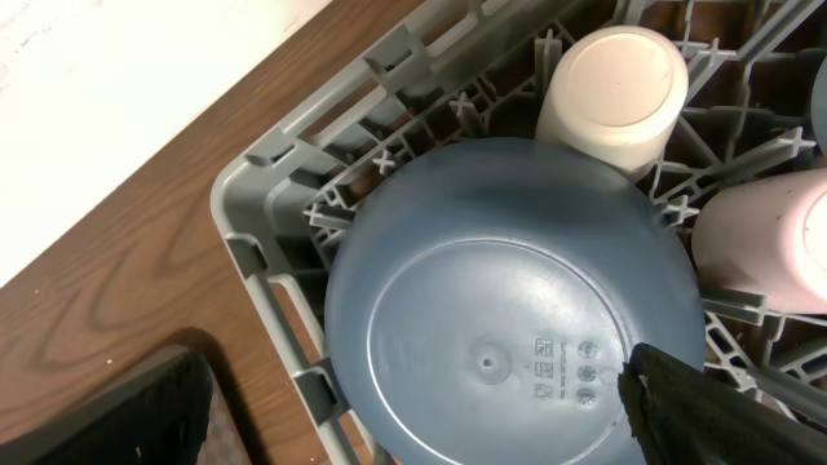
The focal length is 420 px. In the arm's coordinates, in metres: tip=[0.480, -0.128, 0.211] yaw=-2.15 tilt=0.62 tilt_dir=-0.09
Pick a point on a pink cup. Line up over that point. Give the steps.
Pink cup: pixel (759, 237)
Spot straight below the gripper: (478, 332)
Offset right in the picture ~ 0.118 m
Offset up in the picture ~ 0.043 m
Picture right, in the arm's axes = (cos(yaw), sin(yaw)) = (cos(-2.15), sin(-2.15)) = (-0.547, -0.837)
Picture up, in the arm's axes = (-sin(yaw), cos(yaw)) = (0.837, -0.547)
Move = offset right * picture right + offset up * picture up = 0.118 * (-0.547, -0.837) + 0.043 * (0.837, -0.547) = (-0.029, -0.122) m
Target = tip + move = (0.480, -0.128) + (-0.029, -0.122) = (0.451, -0.250) m
Length of the move = sqrt((-0.029)**2 + (-0.122)**2) = 0.125 m
Lined up before moving (within 0.02 m)? 0.125 >= 0.02, so no
